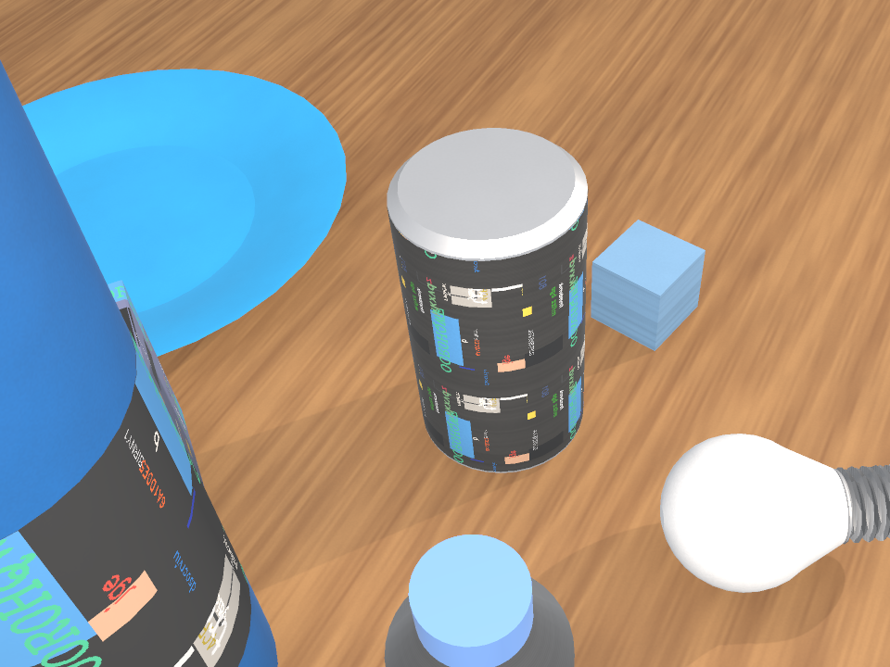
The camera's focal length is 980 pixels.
**Along the viewing direction, how far away is the block at pixel x=646, y=283?
A: 101.7 centimeters
B: 40.5 centimeters
C: 64.1 centimeters
D: 25.5 centimeters**
B

**Judging from the image, how far is the bulb at pixel x=766, y=510 from the can at pixel x=494, y=293?
A: 35.9 centimeters
B: 11.0 centimeters
C: 64.8 centimeters
D: 19.9 centimeters**
B

**Looking from the camera, how much further away is the plate at pixel x=193, y=189 than the can at pixel x=494, y=293?
A: 12.4 centimeters
B: 7.2 centimeters
C: 21.4 centimeters
D: 4.2 centimeters**
C

**Compare the depth of pixel x=34, y=59 and the bulb at pixel x=766, y=510. Which is farther?
A: the bulb at pixel x=766, y=510
B: pixel x=34, y=59**
B

**Give an estimate of the distance between pixel x=464, y=200 and pixel x=34, y=59.
A: 67.0 centimeters
B: 45.0 centimeters
C: 30.2 centimeters**
B

**Quick one: depth of pixel x=608, y=572?
A: 134.9 centimeters
B: 69.1 centimeters
C: 35.4 centimeters**
C

**How far away from the viewer does pixel x=464, y=200 sit?
A: 31.4 centimeters
B: 17.0 centimeters
C: 58.0 centimeters**
A

